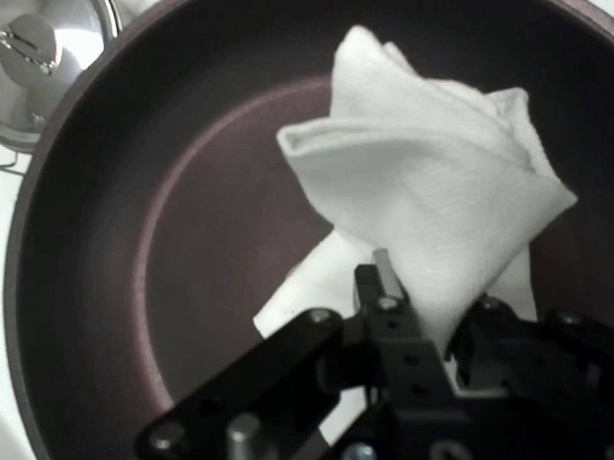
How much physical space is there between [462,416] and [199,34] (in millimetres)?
201

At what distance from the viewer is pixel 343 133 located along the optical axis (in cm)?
14.8

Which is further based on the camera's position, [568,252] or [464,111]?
[568,252]

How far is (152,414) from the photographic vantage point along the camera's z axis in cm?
27.2

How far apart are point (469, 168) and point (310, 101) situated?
12.8 centimetres

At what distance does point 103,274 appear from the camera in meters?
0.27

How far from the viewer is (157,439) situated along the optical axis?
0.08m

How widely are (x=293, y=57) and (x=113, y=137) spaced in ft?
0.32

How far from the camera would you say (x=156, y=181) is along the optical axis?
0.26 meters

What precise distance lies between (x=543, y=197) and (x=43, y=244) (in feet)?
0.75

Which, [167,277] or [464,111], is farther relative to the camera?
[167,277]

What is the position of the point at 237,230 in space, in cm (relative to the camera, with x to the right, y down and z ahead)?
(-3.8, 0.0, 25.7)

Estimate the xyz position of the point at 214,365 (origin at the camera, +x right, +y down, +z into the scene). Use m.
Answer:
(-0.052, 0.076, 0.266)

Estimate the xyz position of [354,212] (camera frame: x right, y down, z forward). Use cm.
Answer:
(1.6, -0.6, 16.1)

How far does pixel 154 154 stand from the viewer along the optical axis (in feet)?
0.84

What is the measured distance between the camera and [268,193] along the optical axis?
0.823 ft

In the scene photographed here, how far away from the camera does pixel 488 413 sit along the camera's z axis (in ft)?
0.29

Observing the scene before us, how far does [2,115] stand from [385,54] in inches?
8.23

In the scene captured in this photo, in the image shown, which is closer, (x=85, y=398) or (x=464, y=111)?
(x=464, y=111)

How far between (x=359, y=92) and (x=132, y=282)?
0.18m

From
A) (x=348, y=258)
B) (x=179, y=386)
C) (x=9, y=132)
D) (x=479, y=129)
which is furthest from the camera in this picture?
(x=179, y=386)

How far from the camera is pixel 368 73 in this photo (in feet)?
0.49

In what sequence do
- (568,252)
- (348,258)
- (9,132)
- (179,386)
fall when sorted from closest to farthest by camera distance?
(348,258)
(568,252)
(9,132)
(179,386)
